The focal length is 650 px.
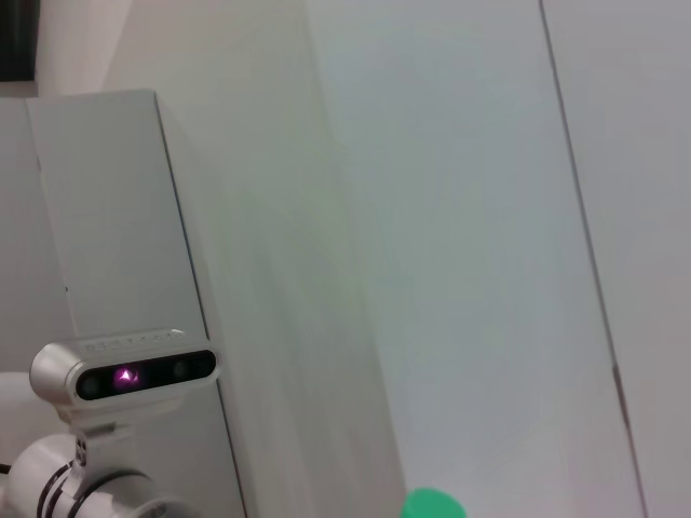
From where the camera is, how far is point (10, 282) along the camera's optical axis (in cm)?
191.3

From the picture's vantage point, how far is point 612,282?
1.702 ft

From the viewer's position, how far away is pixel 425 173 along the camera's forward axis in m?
0.70

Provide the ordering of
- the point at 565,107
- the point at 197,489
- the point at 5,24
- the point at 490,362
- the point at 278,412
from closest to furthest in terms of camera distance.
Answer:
the point at 565,107 < the point at 490,362 < the point at 278,412 < the point at 197,489 < the point at 5,24

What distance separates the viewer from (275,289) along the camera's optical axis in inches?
59.27

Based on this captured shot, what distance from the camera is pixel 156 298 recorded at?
2.04 metres

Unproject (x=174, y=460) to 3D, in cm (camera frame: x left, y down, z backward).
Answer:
(56.1, 62.7, -207.1)

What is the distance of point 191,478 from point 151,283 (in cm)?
63.4

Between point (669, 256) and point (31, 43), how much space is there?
463.2 cm

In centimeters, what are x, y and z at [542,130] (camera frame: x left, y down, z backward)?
(-15.9, -11.0, -55.1)

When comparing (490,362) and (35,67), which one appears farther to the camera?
(35,67)

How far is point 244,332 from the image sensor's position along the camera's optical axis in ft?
5.76

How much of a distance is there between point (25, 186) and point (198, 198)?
515 mm

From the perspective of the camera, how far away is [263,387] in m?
1.71

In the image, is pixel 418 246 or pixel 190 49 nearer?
pixel 418 246

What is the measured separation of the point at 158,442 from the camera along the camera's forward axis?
2057 mm

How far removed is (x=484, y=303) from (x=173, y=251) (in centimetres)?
154.8
